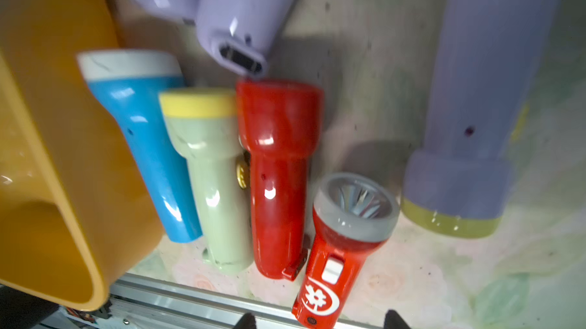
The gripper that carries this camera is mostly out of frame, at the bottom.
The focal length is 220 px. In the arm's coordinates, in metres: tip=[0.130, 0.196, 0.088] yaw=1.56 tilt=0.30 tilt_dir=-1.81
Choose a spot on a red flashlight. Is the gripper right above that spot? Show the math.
Red flashlight: pixel (280, 107)
Going straight down, the gripper lands at: (335, 259)
Error right in the picture ≈ -0.028 m
Error up in the picture ≈ 0.080 m
Picture right, in the arm's axes = (cos(yaw), sin(yaw)) = (cos(1.56), sin(1.56)) = (0.011, 1.000)
Picture up, in the arm's axes = (-sin(yaw), cos(yaw)) = (-1.000, 0.011)
Move = error right × picture right + error up × picture up = -0.028 × (0.011, 1.000) + 0.080 × (-1.000, 0.011) = (-0.080, -0.027) m
Target = tip + move = (0.130, 0.196) + (-0.080, -0.027) = (0.050, 0.169) m
Length of the move = √((-0.080)² + (-0.027)²) = 0.084 m
Lined up (within 0.02 m)? 0.084 ≥ 0.02, so no
